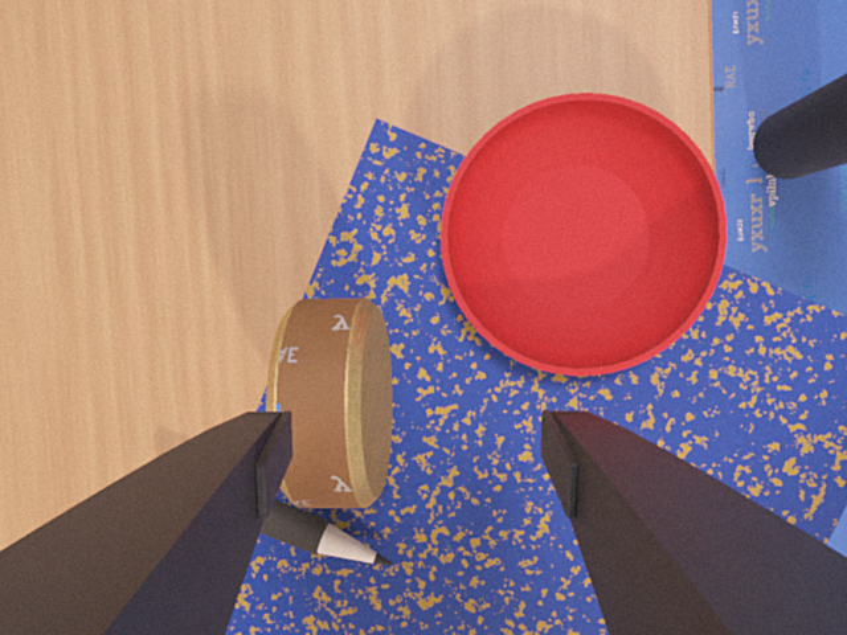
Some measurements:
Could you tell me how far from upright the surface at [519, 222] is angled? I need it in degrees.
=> ~90°.
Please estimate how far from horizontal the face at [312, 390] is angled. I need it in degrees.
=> ~14°.
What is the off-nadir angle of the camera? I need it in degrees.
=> ~7°.
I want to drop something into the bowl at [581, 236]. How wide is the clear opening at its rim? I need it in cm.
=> ~10.9 cm.
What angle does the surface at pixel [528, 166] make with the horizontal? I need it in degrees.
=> ~26°.
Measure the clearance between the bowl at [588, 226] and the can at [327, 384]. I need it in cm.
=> ~3.1 cm.
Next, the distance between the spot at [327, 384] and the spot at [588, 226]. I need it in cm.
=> ~14.0 cm.
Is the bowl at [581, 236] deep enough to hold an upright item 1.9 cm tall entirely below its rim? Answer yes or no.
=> Yes.
